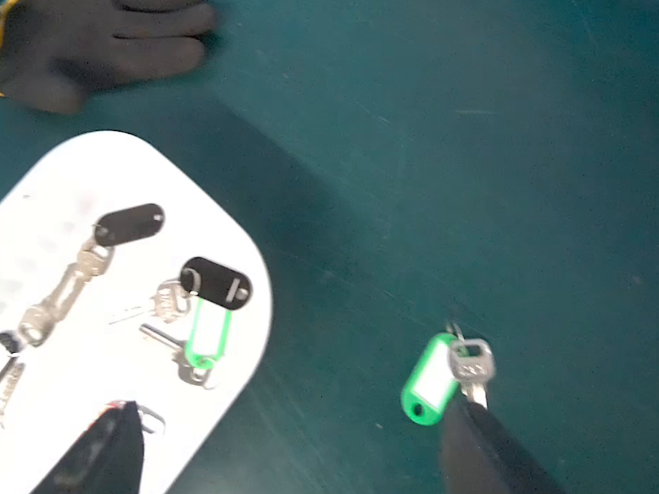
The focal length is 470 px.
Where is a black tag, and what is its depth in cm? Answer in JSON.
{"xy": [126, 225], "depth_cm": 30.9}
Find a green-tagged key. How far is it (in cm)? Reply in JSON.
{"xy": [428, 391], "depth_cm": 26.1}
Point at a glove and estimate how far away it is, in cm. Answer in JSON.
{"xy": [94, 31], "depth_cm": 35.4}
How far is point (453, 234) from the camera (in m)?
0.29
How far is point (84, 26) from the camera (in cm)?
35.8
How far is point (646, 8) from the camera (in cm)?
31.7
